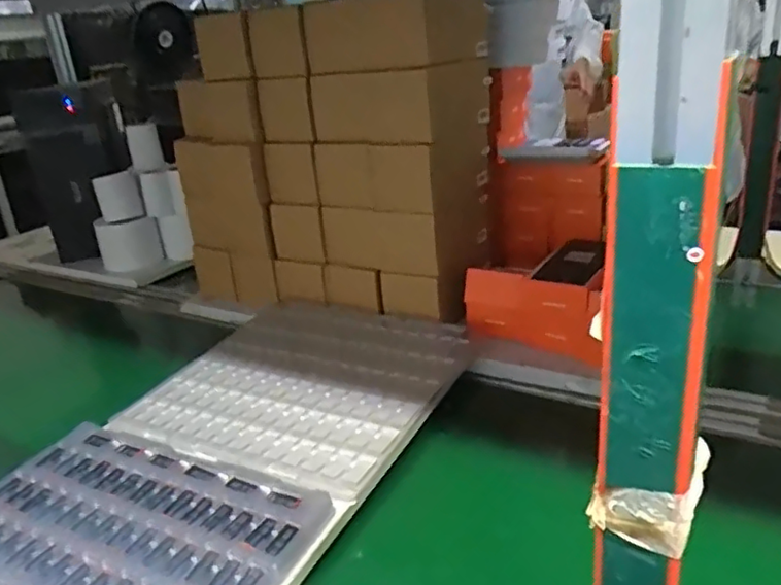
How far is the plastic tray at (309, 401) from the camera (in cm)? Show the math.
Edges: (107, 426), (465, 345)
True size ≈ 52.0 cm
Apparent size = √((465 - 107)² + (426 - 345)²) = 367 px
Focal length ≈ 630 px
Distance from the camera = focal length · true size / apparent size = 630 · 52.0 / 367 = 89.3 cm
